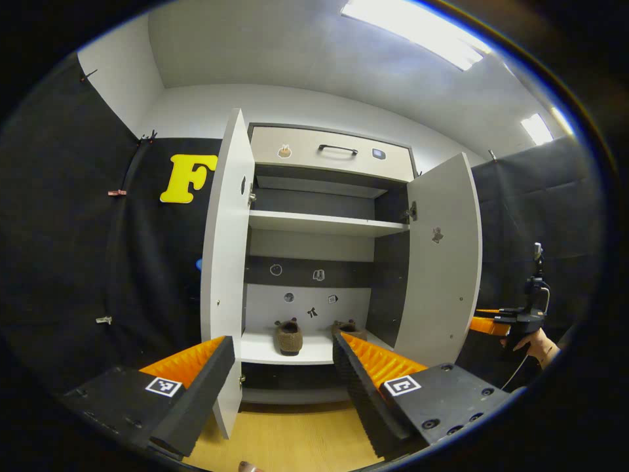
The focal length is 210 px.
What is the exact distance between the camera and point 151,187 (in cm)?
81.1

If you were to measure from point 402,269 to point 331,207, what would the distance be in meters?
0.416

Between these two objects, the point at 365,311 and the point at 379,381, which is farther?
the point at 365,311

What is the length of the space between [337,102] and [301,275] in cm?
219.4

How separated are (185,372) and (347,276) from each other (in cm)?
79.8

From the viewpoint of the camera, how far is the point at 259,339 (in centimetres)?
62.9

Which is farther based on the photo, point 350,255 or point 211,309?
point 350,255

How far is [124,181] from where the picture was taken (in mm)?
734

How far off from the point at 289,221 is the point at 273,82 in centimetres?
228.6

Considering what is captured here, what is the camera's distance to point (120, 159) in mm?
676

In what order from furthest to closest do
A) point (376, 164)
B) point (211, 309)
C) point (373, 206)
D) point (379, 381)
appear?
1. point (373, 206)
2. point (376, 164)
3. point (211, 309)
4. point (379, 381)

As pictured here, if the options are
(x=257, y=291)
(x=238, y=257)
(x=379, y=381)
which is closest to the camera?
(x=379, y=381)

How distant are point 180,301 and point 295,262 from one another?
0.612 metres

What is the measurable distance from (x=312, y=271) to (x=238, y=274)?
420 millimetres

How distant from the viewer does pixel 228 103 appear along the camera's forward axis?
4.743ft

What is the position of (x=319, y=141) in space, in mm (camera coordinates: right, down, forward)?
(25, -338, 606)

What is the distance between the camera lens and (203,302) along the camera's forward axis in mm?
241

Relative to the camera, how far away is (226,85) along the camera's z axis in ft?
4.899

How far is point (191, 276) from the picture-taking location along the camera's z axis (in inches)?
33.87

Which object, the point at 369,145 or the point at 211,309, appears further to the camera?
the point at 369,145

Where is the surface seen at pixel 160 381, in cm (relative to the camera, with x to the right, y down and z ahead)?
(-6.7, 7.7, 5.3)

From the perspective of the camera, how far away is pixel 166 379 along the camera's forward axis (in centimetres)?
6.1

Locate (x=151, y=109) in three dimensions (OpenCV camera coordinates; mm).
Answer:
(-1376, -1324, 1100)
